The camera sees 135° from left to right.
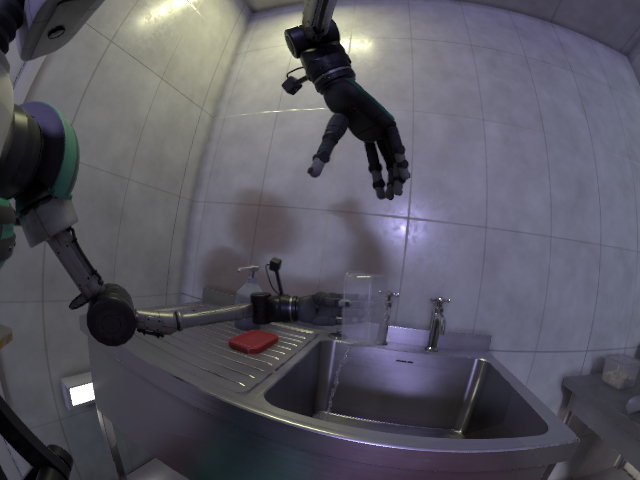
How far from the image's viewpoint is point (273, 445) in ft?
1.19

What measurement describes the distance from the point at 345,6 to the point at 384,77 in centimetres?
62.0

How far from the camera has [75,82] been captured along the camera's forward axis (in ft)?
1.64

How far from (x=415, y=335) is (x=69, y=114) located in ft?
4.54

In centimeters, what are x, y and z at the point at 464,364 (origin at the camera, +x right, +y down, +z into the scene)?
(47.7, 41.1, 74.0)

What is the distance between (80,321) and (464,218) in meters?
1.30

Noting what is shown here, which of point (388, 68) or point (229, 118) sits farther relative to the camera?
point (229, 118)

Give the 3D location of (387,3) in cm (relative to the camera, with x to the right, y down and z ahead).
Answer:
(37.0, -129.6, 105.1)

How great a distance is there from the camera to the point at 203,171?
3.966ft

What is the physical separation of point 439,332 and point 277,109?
111.3 cm

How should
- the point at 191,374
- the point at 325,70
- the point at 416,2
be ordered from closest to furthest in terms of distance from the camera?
1. the point at 325,70
2. the point at 191,374
3. the point at 416,2

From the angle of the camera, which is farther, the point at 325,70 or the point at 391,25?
the point at 391,25

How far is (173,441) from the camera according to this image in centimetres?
42.1

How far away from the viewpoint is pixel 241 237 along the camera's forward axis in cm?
111.1

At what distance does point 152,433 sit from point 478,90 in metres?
1.61

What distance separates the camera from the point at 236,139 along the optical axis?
1.18 metres

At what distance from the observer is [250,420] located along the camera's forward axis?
1.222 feet

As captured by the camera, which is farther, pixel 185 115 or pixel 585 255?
pixel 185 115

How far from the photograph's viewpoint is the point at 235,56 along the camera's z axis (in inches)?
49.66

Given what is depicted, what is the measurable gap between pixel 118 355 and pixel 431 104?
52.61 inches

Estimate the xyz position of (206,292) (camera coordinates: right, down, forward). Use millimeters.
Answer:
(-505, 233, 1117)

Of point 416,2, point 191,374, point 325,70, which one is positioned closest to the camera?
point 325,70

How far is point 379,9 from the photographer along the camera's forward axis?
105.9 centimetres
